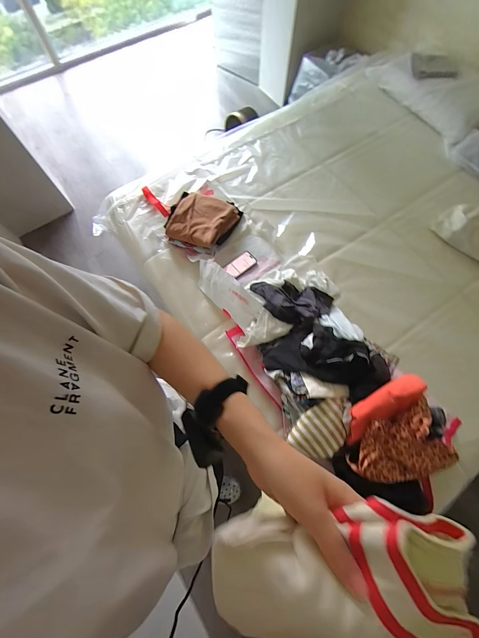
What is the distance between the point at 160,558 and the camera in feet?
0.94

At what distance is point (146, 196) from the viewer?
124.4 cm

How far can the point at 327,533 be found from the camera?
213 mm

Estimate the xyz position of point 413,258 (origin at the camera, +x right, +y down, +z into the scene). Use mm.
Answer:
(736, -257, 1130)

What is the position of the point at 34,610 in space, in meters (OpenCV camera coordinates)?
(-0.127, 0.181, 0.164)

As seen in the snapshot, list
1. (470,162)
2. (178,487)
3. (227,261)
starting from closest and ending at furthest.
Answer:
(178,487)
(227,261)
(470,162)

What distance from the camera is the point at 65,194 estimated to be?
1.93 m

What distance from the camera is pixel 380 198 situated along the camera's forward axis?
130.3 centimetres

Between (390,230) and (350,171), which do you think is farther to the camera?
(350,171)

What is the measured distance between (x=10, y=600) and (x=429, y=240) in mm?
1502

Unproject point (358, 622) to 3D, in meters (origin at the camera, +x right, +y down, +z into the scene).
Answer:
(0.087, 0.222, 0.193)

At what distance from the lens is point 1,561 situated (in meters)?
0.16

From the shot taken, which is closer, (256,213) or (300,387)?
(300,387)

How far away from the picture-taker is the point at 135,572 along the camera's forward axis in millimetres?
249

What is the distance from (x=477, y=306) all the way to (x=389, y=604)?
123.4 cm

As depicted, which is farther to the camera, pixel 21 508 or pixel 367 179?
pixel 367 179

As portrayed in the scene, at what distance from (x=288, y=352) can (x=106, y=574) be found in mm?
702

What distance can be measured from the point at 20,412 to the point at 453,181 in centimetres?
182.2

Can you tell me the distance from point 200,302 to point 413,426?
2.645 feet

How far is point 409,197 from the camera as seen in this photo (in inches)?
51.49

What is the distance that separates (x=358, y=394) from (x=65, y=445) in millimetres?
750

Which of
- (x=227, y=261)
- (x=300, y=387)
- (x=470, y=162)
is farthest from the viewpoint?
(x=470, y=162)

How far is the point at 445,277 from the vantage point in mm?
1091
